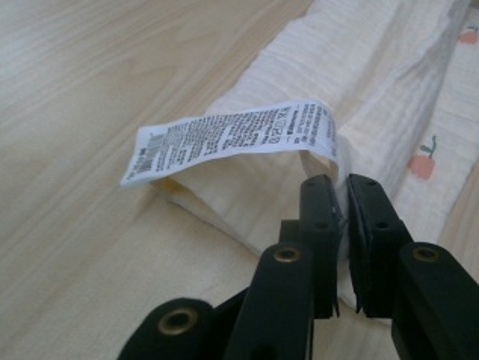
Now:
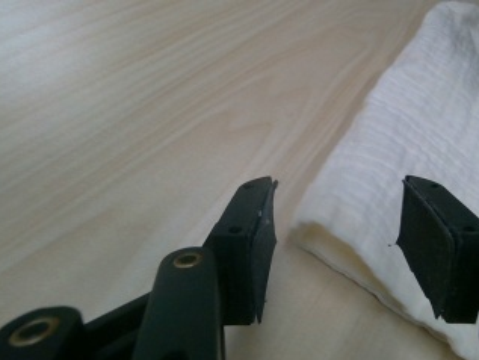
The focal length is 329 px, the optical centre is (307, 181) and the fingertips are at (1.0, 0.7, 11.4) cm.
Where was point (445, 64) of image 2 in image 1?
[351, 12]
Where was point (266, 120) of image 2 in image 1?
[172, 63]
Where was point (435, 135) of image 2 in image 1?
[331, 82]
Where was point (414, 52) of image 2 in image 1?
[319, 2]
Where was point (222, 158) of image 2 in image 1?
[124, 98]
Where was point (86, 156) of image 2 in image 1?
out of view
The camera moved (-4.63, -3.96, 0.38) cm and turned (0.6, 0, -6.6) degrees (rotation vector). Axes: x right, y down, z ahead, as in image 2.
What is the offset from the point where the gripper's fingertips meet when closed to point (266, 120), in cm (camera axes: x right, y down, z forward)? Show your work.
Match in image 1: (172, 63)
Lens distortion: small
With the camera's turn undone = (172, 63) rotated by (-0.6, 0, 6.6) degrees = (187, 52)
Parallax in x = 187 − 266 = -79 px
Pixels from centre = 187 − 307 = -120 px
Depth = (focal length × move right − pixels from centre × move ahead) / parallax = (329 × (-4.63) − (-120) × 0.38) / (-79) = (-1523.27 − (-45.6)) / (-79) = -1477.67 / (-79) = 18.7 cm
Right of the camera = (x − centre x) × depth / focal length = (266 − 307) × 18.7 / 329 = -2.3 cm
Down from the camera = (y − centre y) × depth / focal length = (120 − 181) × 18.7 / 329 = -3.5 cm
From the fingertips = (right, down, depth) − fingertips = (-2.3, -3.5, 18.7) − (1.0, 0.7, 11.4) = (-3.3, -4.2, 7.3) cm
Between the fingers? no
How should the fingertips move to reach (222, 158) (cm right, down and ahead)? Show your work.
Match in image 1: (124, 98)
Lens distortion: small
With the camera's turn undone = (124, 98) rotated by (-0.6, 0, 6.6) degrees = (135, 81)
Parallax in x = 135 − 222 = -87 px
Pixels from centre = 135 − 307 = -172 px
Depth = (focal length × move right − pixels from centre × move ahead) / parallax = (329 × (-4.63) − (-172) × 0.38) / (-87) = (-1523.27 − (-65.36)) / (-87) = -1457.91 / (-87) = 16.8 cm
Right of the camera = (x − centre x) × depth / focal length = (222 − 307) × 16.8 / 329 = -4.3 cm
Down from the camera = (y − centre y) × depth / focal length = (158 − 181) × 16.8 / 329 = -1.2 cm
From the fingertips = (right, down, depth) − fingertips = (-4.3, -1.2, 16.8) − (1.0, 0.7, 11.4) = (-5.3, -1.9, 5.4) cm
Between the fingers? no
